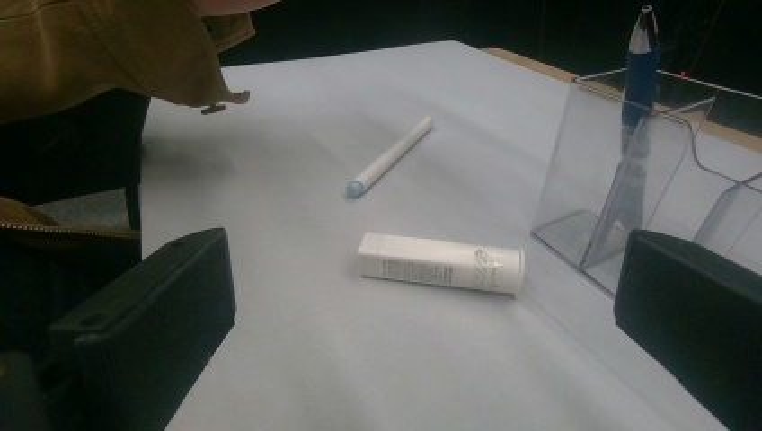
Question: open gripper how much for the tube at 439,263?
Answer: 25mm

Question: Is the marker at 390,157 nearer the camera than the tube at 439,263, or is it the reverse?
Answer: The tube

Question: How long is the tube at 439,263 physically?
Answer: 88mm

